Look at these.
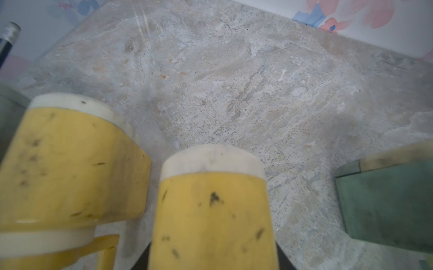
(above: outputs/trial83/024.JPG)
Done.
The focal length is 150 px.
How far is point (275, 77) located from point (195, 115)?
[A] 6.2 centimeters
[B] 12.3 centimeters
B
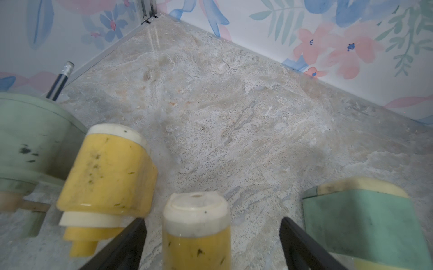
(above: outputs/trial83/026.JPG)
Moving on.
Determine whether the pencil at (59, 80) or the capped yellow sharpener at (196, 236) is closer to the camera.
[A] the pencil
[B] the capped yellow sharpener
B
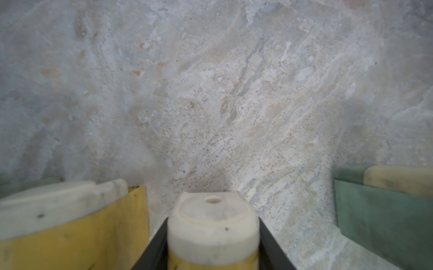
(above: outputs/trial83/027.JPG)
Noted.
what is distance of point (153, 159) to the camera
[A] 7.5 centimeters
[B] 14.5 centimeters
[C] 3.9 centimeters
B
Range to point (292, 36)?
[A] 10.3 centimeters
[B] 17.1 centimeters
B
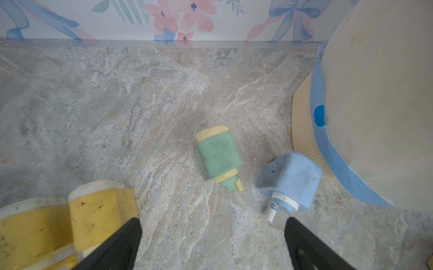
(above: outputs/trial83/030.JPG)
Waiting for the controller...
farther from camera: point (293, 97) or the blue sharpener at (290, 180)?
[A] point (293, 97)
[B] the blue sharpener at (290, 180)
A
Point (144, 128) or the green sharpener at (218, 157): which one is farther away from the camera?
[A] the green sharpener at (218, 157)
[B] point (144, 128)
B
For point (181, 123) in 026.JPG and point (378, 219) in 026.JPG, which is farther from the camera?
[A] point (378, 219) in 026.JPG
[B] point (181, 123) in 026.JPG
B
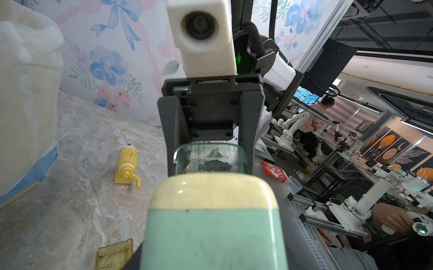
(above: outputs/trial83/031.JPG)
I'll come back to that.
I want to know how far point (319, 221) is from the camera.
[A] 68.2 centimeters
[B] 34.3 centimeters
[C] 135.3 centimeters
A
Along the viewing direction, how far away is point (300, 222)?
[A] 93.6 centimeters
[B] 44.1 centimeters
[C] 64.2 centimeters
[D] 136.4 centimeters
C
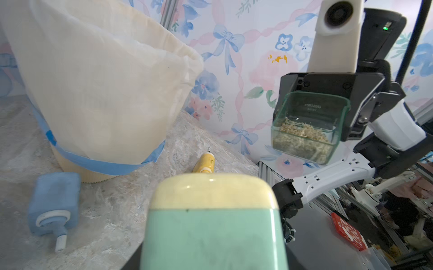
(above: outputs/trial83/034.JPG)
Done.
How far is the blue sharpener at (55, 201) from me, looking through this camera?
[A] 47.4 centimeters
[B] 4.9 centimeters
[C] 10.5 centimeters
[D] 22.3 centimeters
D
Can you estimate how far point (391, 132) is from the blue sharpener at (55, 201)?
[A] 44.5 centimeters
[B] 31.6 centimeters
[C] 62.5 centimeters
C
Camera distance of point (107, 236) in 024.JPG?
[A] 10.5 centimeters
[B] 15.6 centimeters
A
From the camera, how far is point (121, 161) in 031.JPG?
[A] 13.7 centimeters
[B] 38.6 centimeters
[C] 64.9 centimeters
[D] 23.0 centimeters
B
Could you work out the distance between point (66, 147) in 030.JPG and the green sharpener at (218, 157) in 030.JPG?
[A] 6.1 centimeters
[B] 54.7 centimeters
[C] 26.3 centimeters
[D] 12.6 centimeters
C
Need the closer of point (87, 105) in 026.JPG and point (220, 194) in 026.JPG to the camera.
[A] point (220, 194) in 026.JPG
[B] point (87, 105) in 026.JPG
A
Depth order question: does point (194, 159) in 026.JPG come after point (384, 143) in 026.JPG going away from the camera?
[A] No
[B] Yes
A
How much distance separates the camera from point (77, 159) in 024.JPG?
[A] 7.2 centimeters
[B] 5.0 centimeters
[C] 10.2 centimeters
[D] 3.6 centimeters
A
